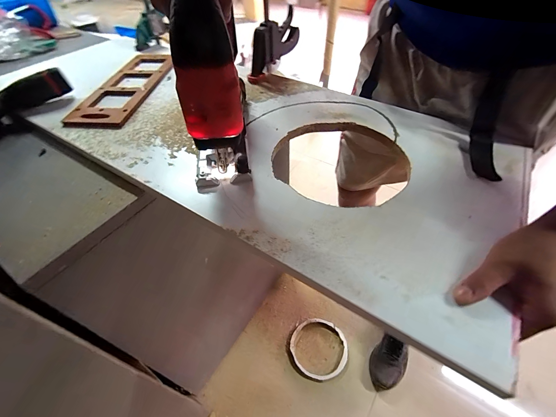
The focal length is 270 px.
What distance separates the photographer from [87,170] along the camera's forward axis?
0.426 m

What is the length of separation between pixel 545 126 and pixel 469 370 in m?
0.398

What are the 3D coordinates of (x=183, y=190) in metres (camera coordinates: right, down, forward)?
(-0.130, -0.025, 0.374)

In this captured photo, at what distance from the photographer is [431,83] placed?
469 mm

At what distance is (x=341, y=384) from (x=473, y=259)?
77.9cm

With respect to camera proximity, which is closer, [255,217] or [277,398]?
[255,217]

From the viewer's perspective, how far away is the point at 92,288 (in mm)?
391

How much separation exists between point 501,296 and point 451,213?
108 mm

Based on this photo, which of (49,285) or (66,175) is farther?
(66,175)

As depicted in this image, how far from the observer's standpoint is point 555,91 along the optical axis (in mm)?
383

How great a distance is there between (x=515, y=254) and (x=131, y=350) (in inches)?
24.81

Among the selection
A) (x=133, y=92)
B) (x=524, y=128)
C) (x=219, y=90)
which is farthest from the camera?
(x=133, y=92)

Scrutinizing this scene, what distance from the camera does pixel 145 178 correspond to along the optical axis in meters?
0.384

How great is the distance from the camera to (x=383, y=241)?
31.4 centimetres

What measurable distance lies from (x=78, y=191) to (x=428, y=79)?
23.32 inches

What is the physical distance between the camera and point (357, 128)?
0.468 meters

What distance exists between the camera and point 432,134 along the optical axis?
1.479 ft

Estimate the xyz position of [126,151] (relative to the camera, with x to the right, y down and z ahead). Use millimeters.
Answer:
(-239, -89, 430)

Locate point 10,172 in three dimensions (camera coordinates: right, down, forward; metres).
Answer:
(-0.423, -0.056, 0.432)

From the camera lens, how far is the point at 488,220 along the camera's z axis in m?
0.326

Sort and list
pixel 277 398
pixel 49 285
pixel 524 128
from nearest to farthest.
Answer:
pixel 49 285 < pixel 524 128 < pixel 277 398

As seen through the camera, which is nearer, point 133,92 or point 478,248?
point 478,248

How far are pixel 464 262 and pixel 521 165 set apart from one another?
215 millimetres
